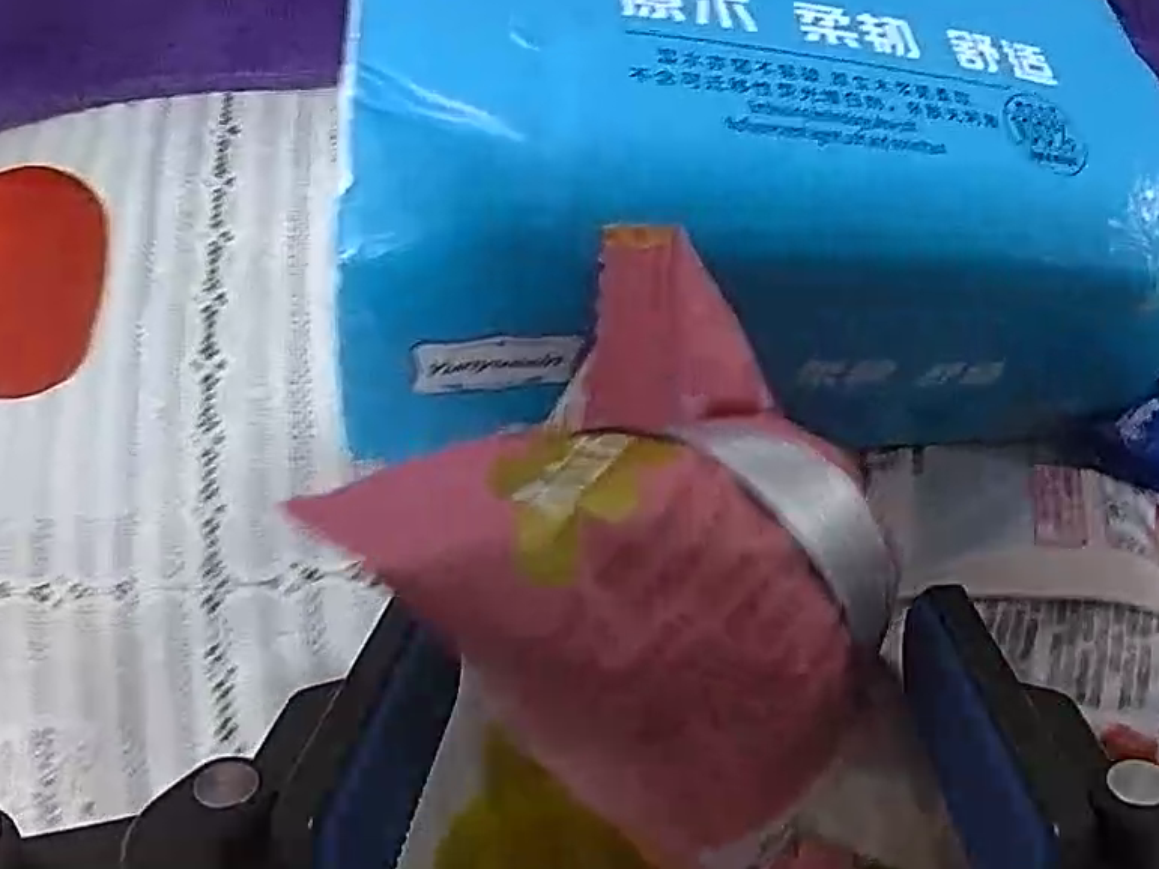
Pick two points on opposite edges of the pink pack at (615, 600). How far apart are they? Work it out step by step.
Real size: about 4.2 cm
Opposite edges: (500, 716), (792, 425)
Size in the image = sqrt((792 - 500)^2 + (716 - 425)^2) = 412 px
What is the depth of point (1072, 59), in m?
0.154
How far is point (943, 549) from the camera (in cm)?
15.5
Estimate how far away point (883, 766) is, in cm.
14.3
